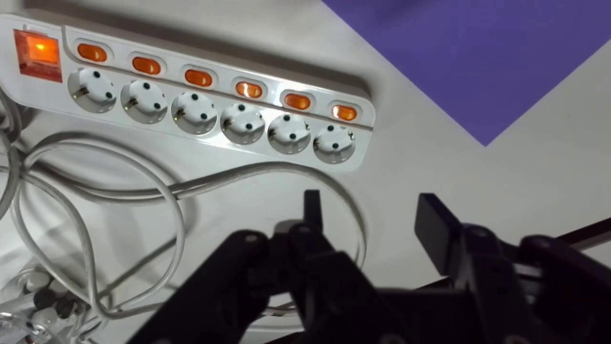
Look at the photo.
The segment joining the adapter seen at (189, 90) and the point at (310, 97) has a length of ten centimetres.
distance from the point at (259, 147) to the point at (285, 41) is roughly ten centimetres
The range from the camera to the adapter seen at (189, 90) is twenty-nine centimetres.
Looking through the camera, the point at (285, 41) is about thirty-two centimetres away.
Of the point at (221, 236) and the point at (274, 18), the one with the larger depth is the point at (221, 236).
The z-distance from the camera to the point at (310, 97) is thirty-one centimetres.
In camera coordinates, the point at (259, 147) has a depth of thirty-three centimetres.
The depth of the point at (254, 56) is thirty-two centimetres.
